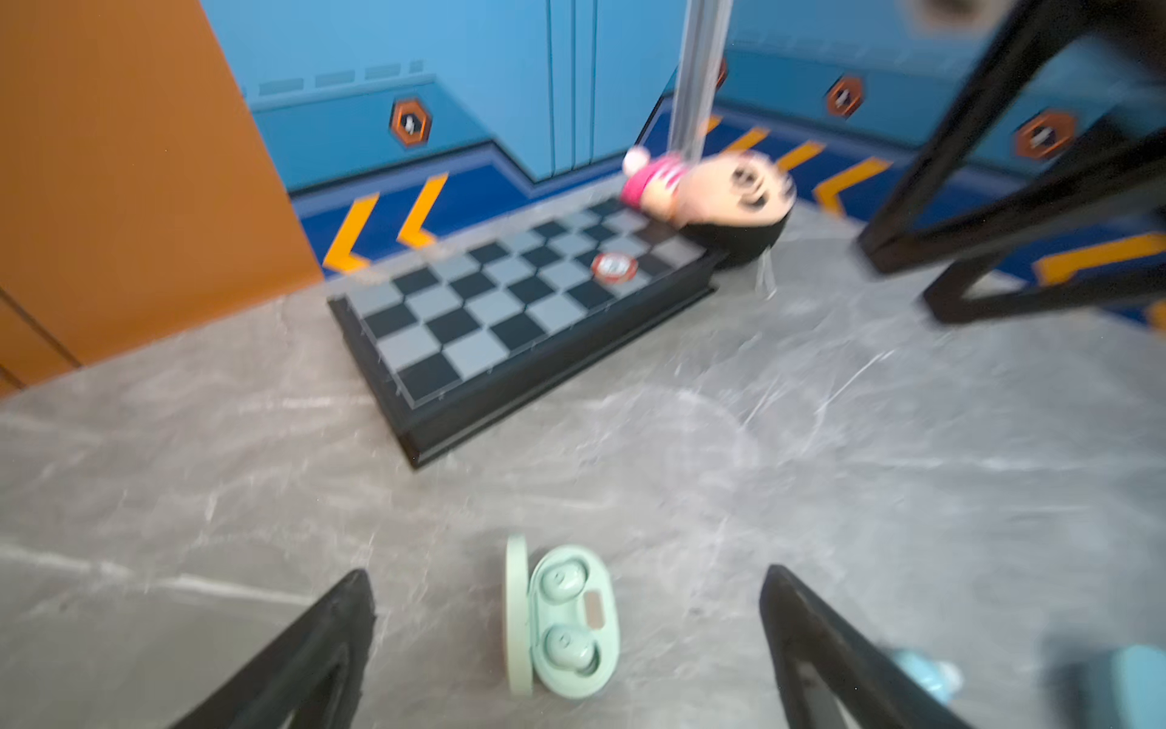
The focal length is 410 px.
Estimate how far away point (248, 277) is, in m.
0.401
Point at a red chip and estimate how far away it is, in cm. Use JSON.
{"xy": [613, 266], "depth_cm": 36.1}
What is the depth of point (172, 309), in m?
0.374
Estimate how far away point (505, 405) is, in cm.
29.4
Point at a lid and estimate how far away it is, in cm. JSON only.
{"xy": [516, 603], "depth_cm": 18.2}
